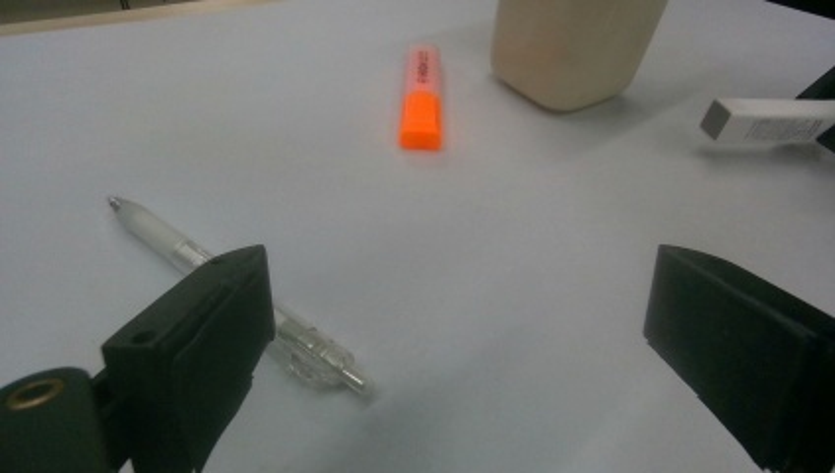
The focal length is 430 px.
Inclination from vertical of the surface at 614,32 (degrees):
1
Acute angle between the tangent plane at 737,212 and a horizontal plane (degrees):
0
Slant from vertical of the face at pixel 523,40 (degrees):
3
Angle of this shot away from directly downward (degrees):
44
